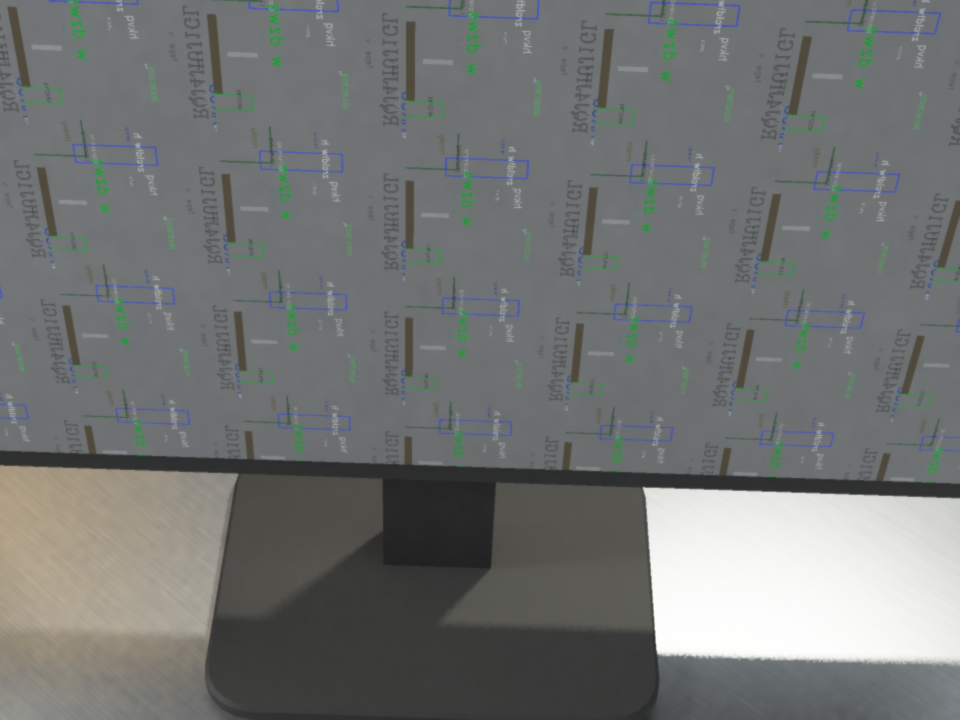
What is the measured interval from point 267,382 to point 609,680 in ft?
0.725

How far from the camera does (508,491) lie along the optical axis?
0.901 metres

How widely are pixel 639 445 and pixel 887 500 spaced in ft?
0.668

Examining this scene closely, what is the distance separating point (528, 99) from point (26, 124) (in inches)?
7.79

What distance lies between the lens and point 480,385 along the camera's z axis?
758mm

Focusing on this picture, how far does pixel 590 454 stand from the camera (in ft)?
2.585

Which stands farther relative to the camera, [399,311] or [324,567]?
[324,567]

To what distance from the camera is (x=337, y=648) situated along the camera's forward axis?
82.2cm

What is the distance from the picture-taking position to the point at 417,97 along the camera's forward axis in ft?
2.140

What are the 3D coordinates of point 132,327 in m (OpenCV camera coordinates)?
(-0.152, -0.014, 0.738)

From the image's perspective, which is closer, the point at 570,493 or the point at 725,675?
the point at 725,675

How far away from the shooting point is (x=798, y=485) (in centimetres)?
80.1

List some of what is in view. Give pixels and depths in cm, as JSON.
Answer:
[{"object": "monitor", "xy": [475, 307], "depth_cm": 72.6}]

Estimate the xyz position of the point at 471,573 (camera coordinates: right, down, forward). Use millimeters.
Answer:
(-4, 109, 859)

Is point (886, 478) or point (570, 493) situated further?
point (570, 493)

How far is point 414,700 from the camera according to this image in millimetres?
801

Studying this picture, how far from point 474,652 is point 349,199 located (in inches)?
9.99

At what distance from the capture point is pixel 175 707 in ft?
2.644
